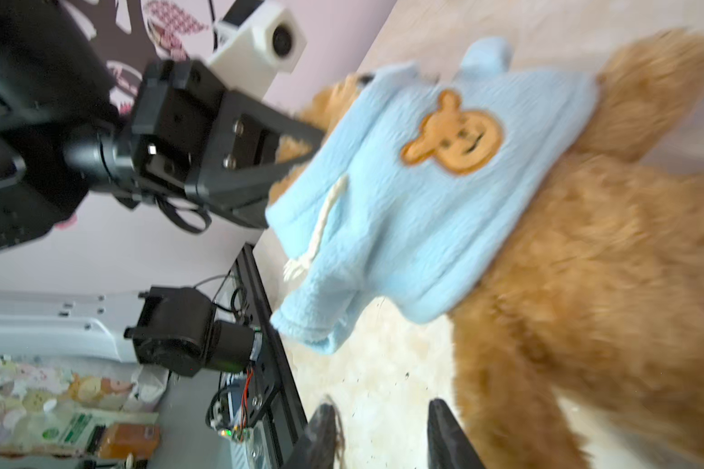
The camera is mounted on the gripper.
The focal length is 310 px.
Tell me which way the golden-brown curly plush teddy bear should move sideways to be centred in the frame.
Left.
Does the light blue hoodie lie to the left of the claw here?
No.
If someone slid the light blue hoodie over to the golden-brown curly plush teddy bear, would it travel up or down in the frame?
Down.
